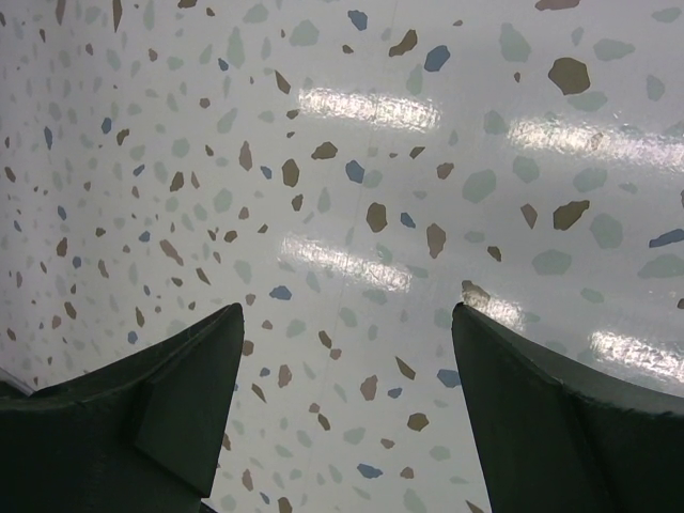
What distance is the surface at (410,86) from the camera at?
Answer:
Measured from the camera, the surface at (410,86) is 24.8 cm away.
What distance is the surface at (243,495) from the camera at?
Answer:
Measured from the camera, the surface at (243,495) is 37.2 cm away.
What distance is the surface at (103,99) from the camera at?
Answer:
Measured from the camera, the surface at (103,99) is 36.4 cm away.
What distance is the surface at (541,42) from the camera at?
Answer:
Measured from the camera, the surface at (541,42) is 21.5 cm away.
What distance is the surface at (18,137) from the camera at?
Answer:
Measured from the camera, the surface at (18,137) is 42.8 cm away.
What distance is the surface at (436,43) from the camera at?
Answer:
Measured from the camera, the surface at (436,43) is 23.7 cm away.
